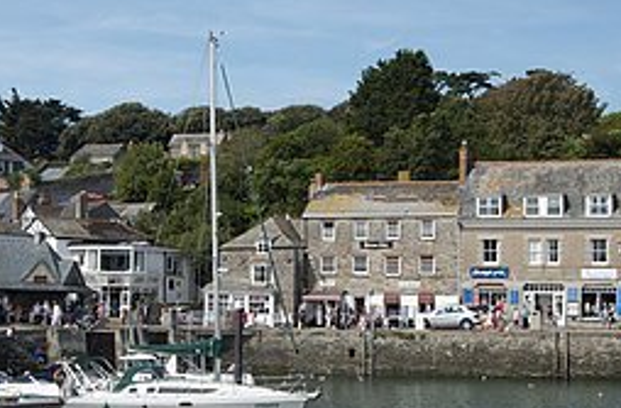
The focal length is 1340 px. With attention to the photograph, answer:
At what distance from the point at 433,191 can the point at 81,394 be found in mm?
34824

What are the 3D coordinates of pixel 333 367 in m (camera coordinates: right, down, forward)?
(1.15, 8.10, 66.47)

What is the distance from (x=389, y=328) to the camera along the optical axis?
224ft

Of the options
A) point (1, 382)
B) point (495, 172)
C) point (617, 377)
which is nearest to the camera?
point (1, 382)

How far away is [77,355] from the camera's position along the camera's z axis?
64.8 meters

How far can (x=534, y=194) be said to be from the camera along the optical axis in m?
74.0

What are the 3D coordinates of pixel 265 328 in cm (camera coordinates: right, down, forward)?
(-232, 640, 6899)

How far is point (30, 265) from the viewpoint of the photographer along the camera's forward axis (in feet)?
255

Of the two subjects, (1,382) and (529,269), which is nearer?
(1,382)

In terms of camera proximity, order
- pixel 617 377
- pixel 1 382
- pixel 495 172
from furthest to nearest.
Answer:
pixel 495 172, pixel 617 377, pixel 1 382

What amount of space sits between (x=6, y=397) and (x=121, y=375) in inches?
181

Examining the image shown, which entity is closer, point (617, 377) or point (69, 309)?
point (617, 377)

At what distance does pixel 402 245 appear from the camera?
250ft

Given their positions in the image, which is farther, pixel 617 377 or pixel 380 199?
pixel 380 199

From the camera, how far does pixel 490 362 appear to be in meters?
64.5

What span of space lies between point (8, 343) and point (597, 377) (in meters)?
27.7

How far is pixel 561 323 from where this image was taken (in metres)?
69.8

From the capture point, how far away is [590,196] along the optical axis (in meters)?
72.6

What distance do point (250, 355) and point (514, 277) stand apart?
15976 millimetres

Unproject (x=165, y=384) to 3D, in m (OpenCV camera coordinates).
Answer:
(-4.84, 6.02, 44.79)

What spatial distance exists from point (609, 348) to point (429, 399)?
12.4m

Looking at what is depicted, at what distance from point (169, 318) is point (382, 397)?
66.9 ft

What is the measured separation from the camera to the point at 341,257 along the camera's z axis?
77.4 metres
